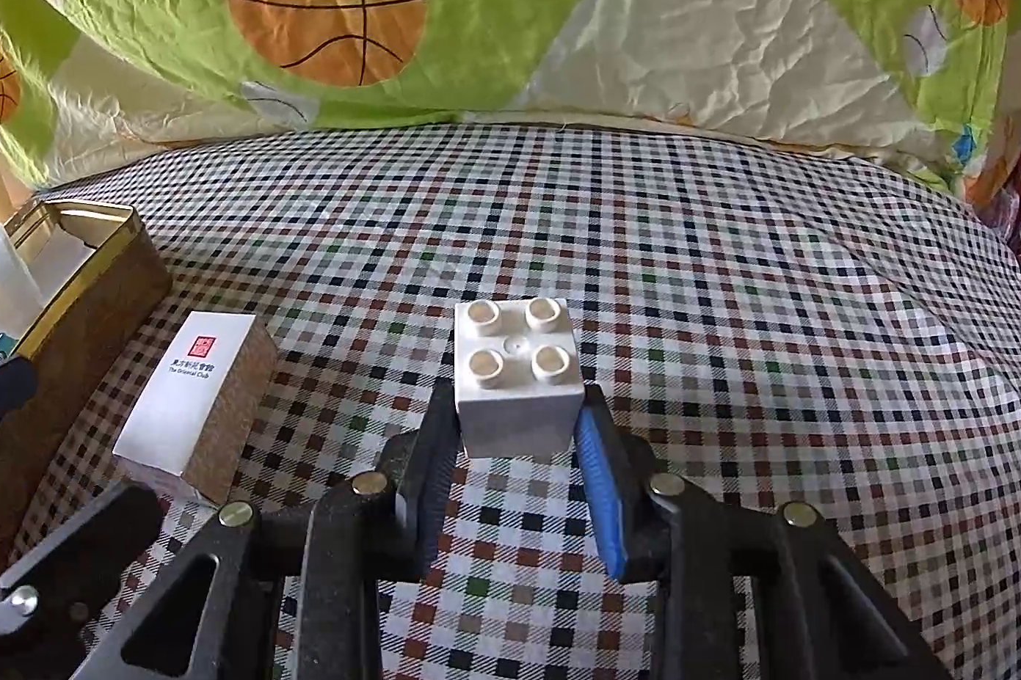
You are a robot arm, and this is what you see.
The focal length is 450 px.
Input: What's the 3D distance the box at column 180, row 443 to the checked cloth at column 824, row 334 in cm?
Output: Approx. 27 cm.
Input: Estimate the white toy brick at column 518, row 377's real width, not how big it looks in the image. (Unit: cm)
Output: Approx. 3 cm.
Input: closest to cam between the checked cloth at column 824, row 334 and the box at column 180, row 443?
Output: The box.
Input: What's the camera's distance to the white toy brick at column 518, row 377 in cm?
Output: Approx. 11 cm.
